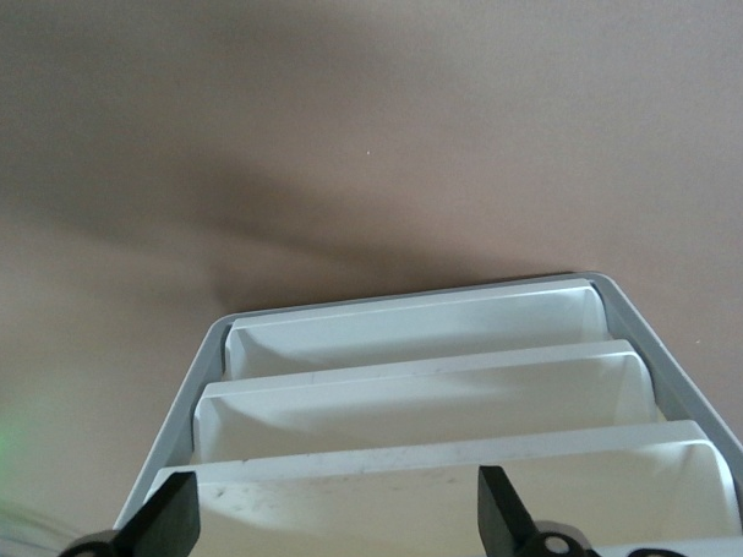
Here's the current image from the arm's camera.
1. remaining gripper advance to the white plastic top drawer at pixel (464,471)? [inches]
1.6
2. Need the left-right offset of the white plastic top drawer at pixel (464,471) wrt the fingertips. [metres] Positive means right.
0.051
